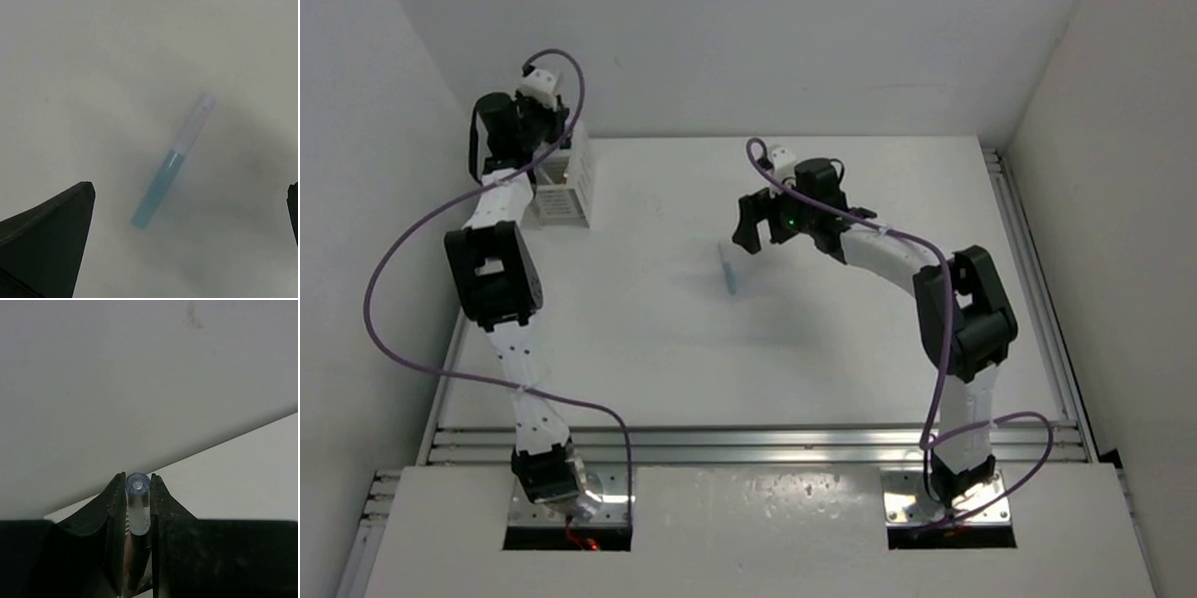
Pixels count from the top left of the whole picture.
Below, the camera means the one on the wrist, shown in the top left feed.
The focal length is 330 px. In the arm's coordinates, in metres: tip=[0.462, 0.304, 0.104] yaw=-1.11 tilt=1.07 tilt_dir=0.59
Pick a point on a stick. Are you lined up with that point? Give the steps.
Stick: at (170, 164)
Where the gripper would land if lowered vertically: (226, 198)
Offset right in the picture: about -0.045 m
Offset up in the picture: about 0.029 m
Picture right, in the arm's axes = (cos(yaw), sin(yaw)) = (cos(-1.11), sin(-1.11)) = (0.445, -0.896)
Picture up, in the arm's axes = (-sin(yaw), cos(yaw)) = (0.896, 0.445)
Move = offset right * picture right + offset up * picture up = -0.045 * (0.445, -0.896) + 0.029 * (0.896, 0.445) = (0.006, 0.053) m
New position = tip + move = (0.462, 0.304) + (0.006, 0.053) = (0.468, 0.357) m
Length of the move = sqrt(0.006^2 + 0.053^2) = 0.053 m
Lined up (within 0.02 m)? 0.053 >= 0.02, so no
